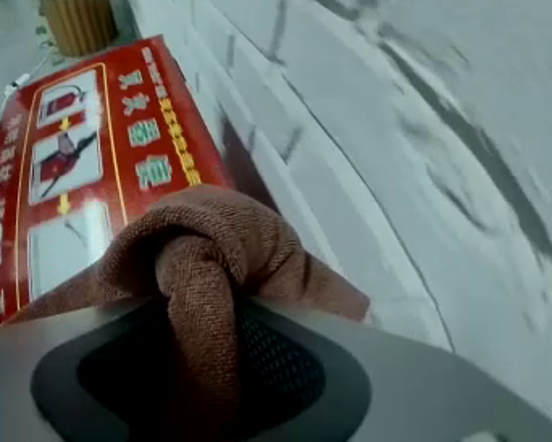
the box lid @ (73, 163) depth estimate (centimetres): 12
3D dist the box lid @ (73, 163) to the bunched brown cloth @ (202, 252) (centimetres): 12
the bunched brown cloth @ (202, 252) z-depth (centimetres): 9
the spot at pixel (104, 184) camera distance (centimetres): 12
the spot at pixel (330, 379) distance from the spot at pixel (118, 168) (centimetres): 15
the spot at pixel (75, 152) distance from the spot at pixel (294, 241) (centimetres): 15
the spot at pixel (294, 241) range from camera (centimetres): 12
